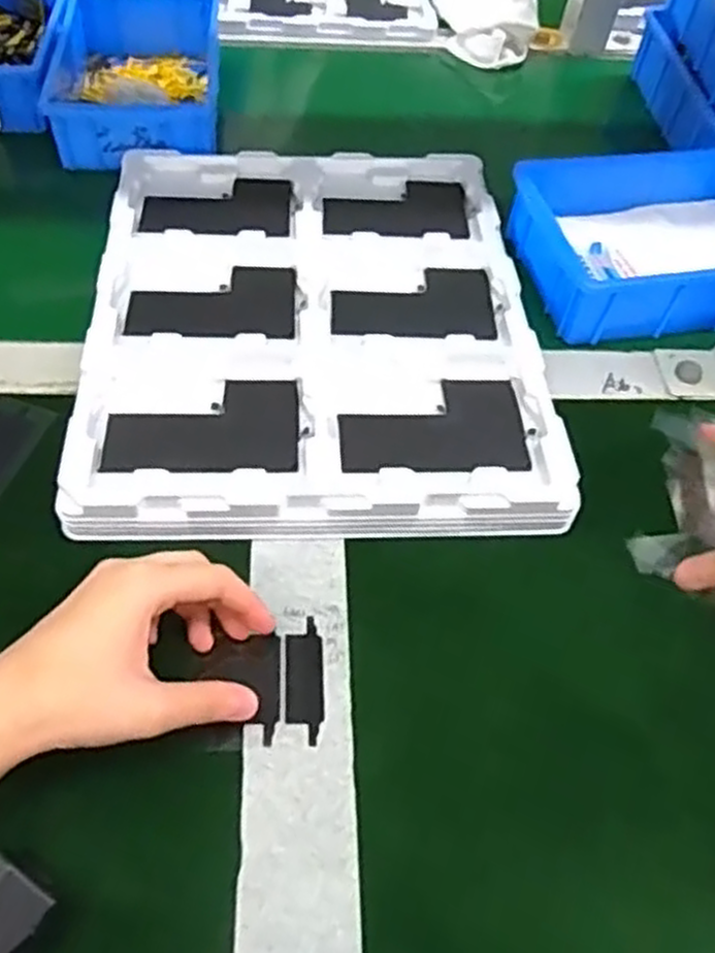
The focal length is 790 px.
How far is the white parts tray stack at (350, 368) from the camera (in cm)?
51.4
